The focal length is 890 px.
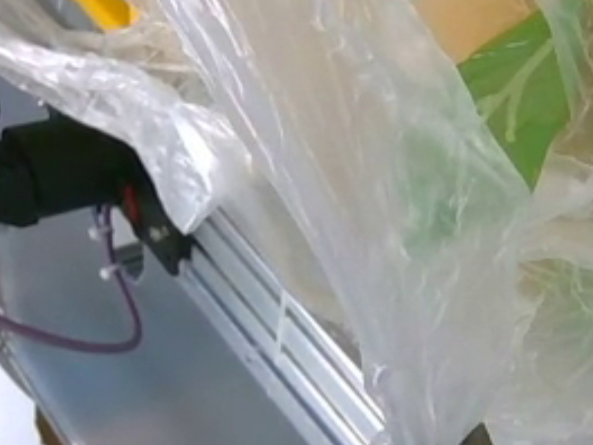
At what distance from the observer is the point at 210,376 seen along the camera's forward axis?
2.107 ft

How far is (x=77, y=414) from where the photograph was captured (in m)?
1.005

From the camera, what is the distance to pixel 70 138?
62.5cm

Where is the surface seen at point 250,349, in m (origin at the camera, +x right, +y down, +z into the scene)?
(-0.028, 0.080, 0.569)

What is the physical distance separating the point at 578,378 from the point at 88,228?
56.7 cm

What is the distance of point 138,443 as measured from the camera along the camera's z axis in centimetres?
84.3

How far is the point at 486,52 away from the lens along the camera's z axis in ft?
0.733

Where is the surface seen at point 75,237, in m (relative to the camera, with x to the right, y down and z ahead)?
(-0.183, 0.015, 0.804)

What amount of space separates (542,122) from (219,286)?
1.256ft

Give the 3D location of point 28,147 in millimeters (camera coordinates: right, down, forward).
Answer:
(-164, -45, 607)

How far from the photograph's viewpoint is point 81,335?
88.3 cm

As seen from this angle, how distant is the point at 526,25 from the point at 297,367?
0.336 meters

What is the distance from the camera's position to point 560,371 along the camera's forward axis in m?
0.258

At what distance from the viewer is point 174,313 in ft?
2.181

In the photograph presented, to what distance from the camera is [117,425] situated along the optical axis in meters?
0.881
